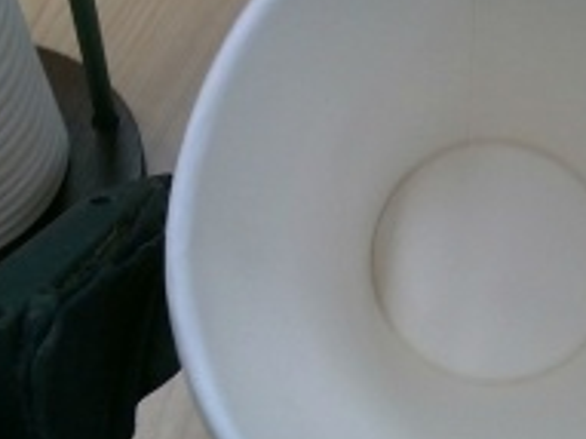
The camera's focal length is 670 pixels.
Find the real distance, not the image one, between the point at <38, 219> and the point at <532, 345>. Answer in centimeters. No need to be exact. Somewhere around 15 cm.
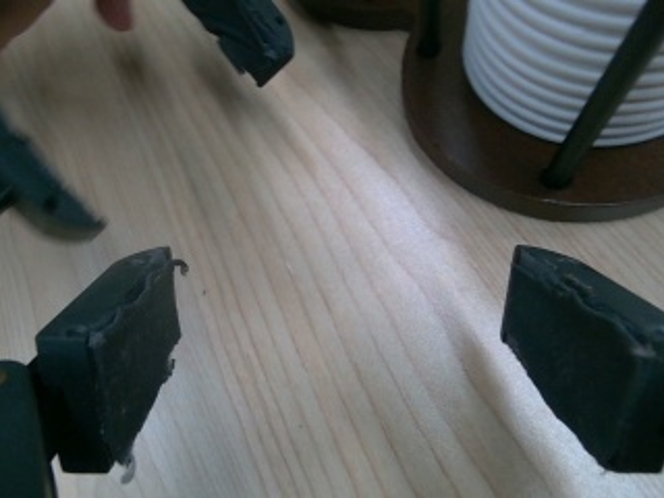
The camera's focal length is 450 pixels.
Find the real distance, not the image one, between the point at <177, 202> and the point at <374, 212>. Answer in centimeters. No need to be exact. Somewhere around 7 cm.
